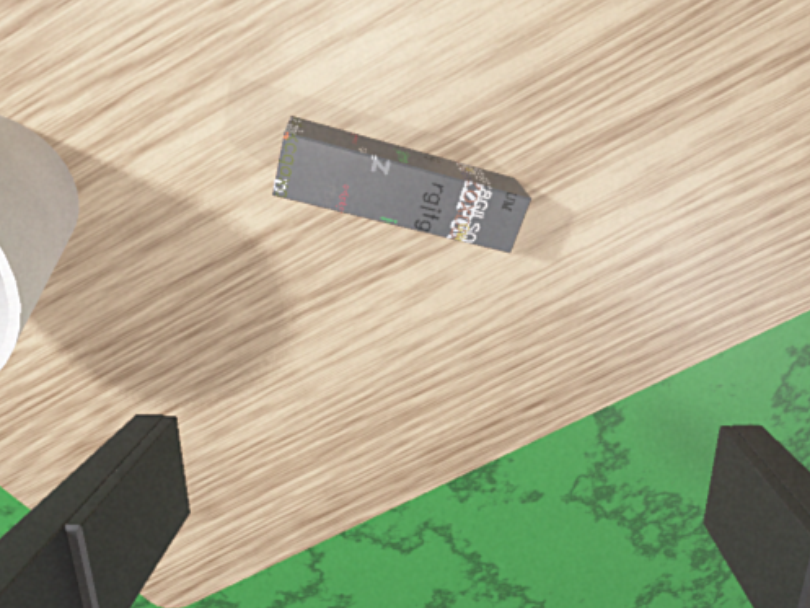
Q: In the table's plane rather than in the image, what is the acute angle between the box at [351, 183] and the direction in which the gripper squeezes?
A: ~17 degrees.
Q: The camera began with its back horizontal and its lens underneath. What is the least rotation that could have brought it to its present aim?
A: ~29 degrees.
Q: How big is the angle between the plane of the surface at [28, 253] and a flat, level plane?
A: ~81 degrees.
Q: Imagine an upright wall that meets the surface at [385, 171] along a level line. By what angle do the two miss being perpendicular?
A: ~1 degree.
